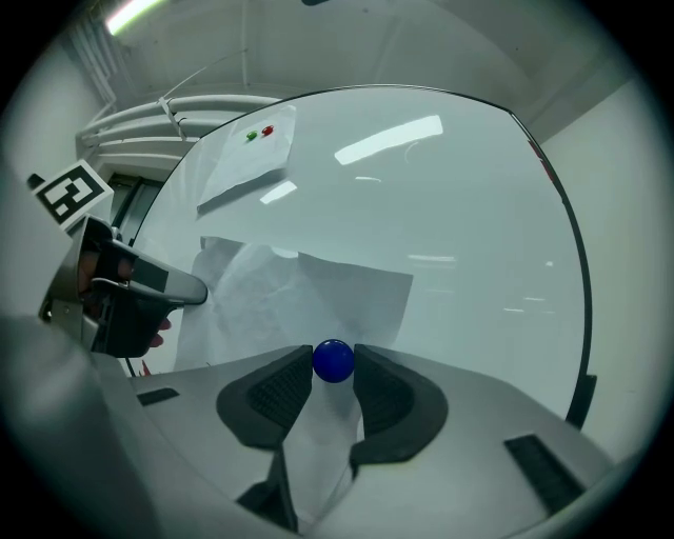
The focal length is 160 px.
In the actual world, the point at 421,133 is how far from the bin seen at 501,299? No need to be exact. Not in the image.
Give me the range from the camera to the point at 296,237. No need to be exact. 0.17 m.
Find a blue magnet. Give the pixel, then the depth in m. 334,360, 0.10 m
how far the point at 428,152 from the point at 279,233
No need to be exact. 0.22 m.
